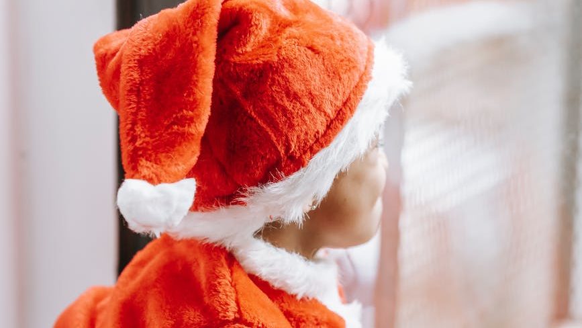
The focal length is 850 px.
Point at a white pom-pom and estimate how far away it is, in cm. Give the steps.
Pixel: (155, 204)
Edge pixels: (119, 208), (193, 199)
Span in pixels = sqrt((193 - 119)^2 + (208 - 199)^2) = 75 px
True span ≈ 5.5 cm
Depth = focal length * true span / span in pixels = 850 * 5.5 / 75 = 62.3 cm
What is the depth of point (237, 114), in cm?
71.3
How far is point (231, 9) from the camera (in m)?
0.711
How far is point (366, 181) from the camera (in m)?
0.788
